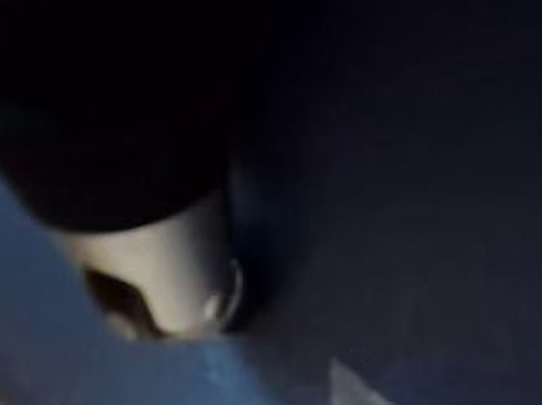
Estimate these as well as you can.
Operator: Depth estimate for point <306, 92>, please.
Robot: 3.0 in
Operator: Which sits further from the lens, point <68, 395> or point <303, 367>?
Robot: point <68, 395>
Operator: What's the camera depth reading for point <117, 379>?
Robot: 6.4 in
